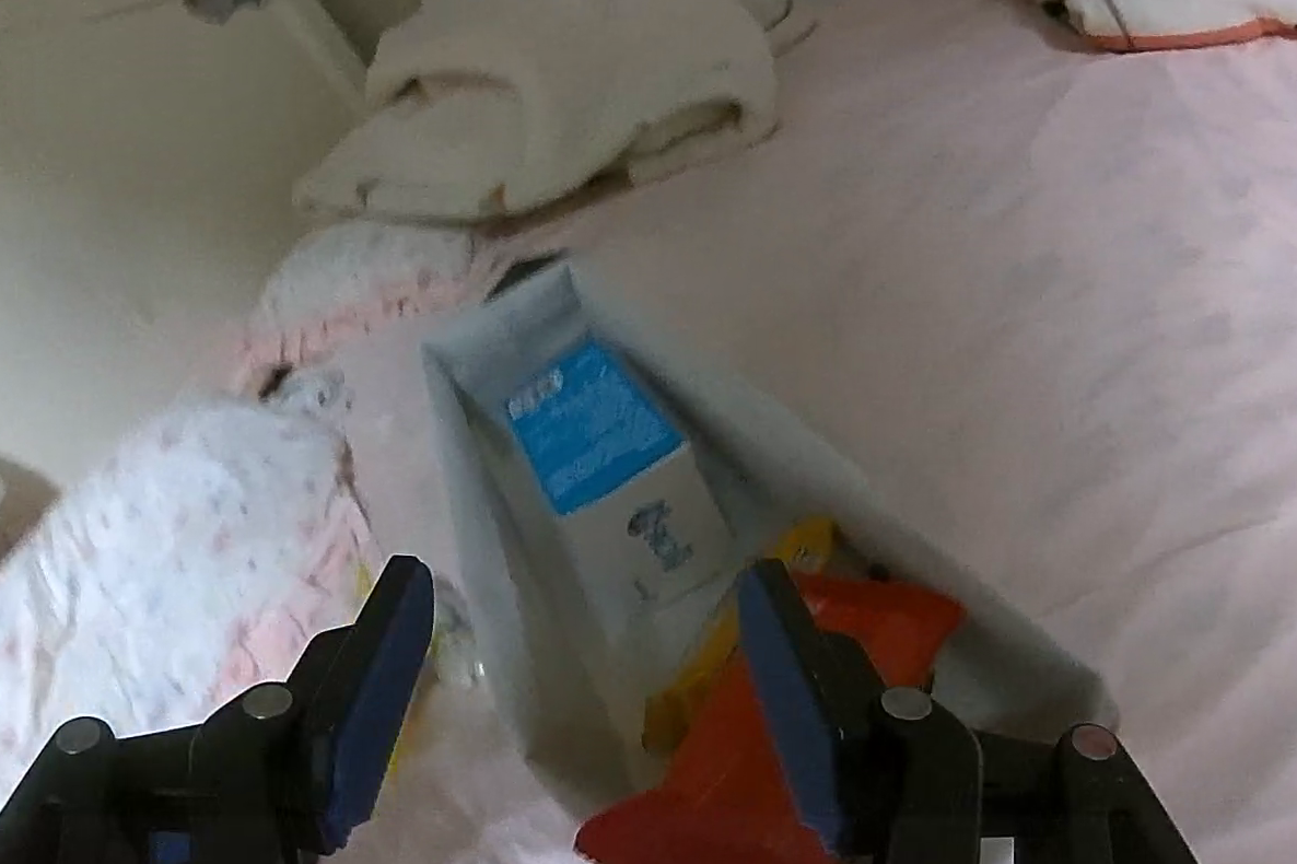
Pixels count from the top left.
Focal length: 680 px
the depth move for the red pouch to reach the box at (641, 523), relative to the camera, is farther
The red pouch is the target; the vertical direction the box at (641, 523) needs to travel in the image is down.
